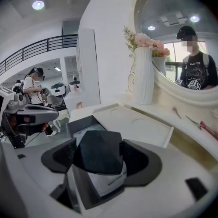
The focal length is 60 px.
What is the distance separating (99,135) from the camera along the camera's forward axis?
10.9cm

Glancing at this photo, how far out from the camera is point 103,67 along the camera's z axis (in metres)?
0.739

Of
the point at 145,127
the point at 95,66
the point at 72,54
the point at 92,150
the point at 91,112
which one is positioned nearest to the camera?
the point at 92,150

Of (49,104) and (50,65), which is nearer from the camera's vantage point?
(49,104)

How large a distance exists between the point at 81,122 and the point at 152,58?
1.314ft

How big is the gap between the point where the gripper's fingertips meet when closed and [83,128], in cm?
15.9

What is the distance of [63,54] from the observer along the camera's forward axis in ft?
6.283

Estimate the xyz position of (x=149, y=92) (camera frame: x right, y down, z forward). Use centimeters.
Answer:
(16.9, -6.5, 24.4)

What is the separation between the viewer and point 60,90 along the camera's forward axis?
1.863 m

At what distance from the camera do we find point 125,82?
17.85 inches

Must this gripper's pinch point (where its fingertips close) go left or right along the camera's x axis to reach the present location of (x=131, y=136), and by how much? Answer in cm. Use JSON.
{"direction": "right", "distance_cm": 7.4}

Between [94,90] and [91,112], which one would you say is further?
[94,90]

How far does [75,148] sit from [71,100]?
40.80 inches

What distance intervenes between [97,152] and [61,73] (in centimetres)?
352.6

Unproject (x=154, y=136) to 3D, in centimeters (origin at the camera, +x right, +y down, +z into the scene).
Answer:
(10.9, 6.4, 13.3)

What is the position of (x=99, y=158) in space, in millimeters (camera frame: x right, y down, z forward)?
(-12, 73, 82)

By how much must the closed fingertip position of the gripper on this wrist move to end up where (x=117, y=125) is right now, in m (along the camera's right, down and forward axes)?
(0.044, -0.005, 0.079)

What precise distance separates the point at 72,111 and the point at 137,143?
0.491 metres

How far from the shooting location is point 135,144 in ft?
0.267

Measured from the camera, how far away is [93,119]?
0.257m

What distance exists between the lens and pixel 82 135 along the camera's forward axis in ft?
0.677

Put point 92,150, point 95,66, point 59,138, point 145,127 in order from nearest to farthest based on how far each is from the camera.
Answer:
point 92,150, point 145,127, point 95,66, point 59,138

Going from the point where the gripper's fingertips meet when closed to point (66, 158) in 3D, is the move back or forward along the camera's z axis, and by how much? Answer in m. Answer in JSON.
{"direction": "back", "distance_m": 0.041}

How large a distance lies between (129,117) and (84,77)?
96.2 cm

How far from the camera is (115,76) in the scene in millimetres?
556

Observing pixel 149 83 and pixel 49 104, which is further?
pixel 49 104

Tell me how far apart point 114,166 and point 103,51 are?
3.020 ft
